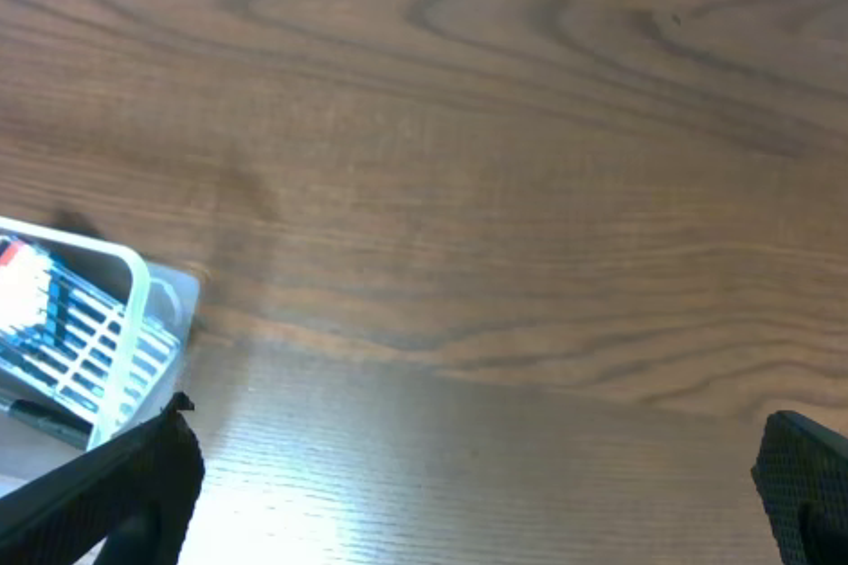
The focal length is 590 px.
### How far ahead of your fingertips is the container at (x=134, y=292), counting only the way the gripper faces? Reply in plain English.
201 millimetres more.

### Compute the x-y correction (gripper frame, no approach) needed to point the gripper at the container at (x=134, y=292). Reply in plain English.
Move the gripper 184 millimetres left and 81 millimetres down.

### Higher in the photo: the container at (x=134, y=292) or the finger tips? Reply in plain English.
The container at (x=134, y=292) is higher in the photo.

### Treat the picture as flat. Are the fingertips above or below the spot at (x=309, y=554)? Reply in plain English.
In the picture, the fingertips are above the spot at (x=309, y=554).

